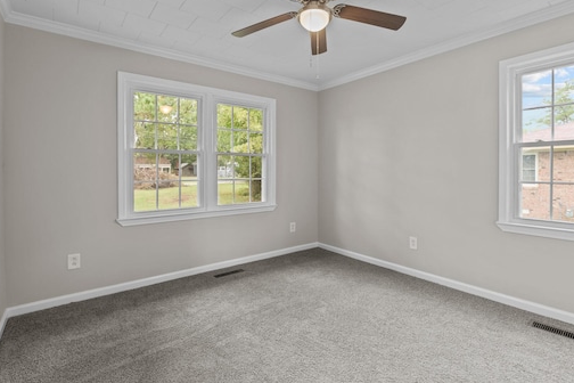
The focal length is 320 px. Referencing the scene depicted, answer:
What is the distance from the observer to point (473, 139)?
118 inches

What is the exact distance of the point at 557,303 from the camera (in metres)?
2.54

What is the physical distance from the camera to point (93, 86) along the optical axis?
3.10 m

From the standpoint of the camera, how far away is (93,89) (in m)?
3.10

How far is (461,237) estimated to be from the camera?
10.4 ft

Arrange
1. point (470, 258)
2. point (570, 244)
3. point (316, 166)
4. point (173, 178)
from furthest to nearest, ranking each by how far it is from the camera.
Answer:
point (316, 166) > point (173, 178) > point (470, 258) > point (570, 244)

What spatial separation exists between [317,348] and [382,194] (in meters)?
2.19

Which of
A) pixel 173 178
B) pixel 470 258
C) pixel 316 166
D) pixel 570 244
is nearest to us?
pixel 570 244

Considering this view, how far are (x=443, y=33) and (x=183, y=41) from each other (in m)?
2.56

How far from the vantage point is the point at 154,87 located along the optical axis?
3.45m

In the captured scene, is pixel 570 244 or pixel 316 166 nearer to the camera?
pixel 570 244

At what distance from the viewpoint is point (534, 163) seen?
269 cm

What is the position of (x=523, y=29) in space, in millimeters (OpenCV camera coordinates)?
(2068, -1420, 2575)

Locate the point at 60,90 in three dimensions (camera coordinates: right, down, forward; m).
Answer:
(-2.02, -0.92, 2.95)

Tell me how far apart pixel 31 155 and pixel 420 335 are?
3.51 meters

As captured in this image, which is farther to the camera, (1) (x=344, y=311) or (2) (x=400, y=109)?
(2) (x=400, y=109)

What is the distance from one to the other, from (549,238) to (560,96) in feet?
3.94

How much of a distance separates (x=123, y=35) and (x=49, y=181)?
4.97 feet

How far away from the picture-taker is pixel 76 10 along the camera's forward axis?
2613mm

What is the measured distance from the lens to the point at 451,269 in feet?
10.7

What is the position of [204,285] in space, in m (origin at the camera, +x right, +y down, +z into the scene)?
(-0.85, 0.97, 3.48)

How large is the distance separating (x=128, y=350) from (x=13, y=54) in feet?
8.40

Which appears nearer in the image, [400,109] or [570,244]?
[570,244]
